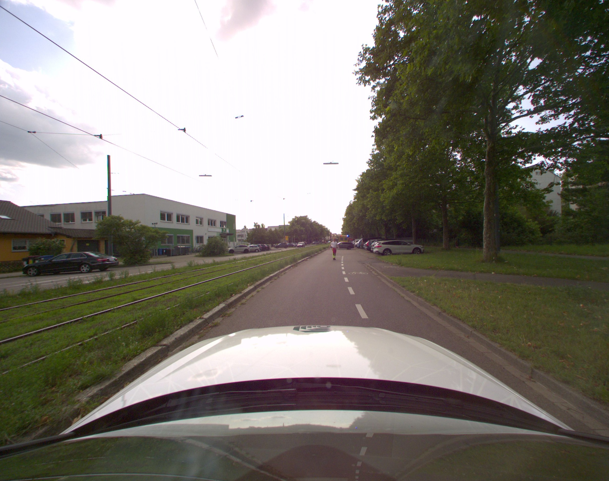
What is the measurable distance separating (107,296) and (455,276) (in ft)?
39.3

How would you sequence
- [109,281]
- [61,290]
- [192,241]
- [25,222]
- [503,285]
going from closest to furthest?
[503,285]
[61,290]
[109,281]
[25,222]
[192,241]

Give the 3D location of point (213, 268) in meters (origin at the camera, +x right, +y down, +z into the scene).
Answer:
(-6.10, 1.85, 14.59)

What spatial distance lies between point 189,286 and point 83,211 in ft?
134

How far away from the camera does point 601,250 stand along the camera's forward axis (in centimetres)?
1442

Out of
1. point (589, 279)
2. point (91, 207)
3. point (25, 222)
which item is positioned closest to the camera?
point (589, 279)

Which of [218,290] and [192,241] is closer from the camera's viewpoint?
[218,290]

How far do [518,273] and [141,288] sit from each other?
1362 centimetres

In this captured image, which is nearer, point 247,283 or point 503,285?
point 503,285

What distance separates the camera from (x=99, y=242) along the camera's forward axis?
27.6 meters

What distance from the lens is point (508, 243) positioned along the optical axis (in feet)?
77.0

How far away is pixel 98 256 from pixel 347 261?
17.3 metres

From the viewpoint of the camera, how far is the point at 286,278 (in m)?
9.34

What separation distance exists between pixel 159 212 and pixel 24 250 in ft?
50.7

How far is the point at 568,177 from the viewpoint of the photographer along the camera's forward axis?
41.9ft

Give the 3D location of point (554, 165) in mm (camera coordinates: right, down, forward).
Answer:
(12979, -3854, 12026)

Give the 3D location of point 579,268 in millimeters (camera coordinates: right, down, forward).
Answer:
(10172, 1084, 8580)

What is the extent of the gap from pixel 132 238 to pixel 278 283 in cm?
1983

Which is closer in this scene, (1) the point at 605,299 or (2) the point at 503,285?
(1) the point at 605,299

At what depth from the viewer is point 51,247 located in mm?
19783

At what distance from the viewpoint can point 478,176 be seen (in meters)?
14.2

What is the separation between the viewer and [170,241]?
39.2 meters

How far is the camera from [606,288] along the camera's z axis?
5.62 meters
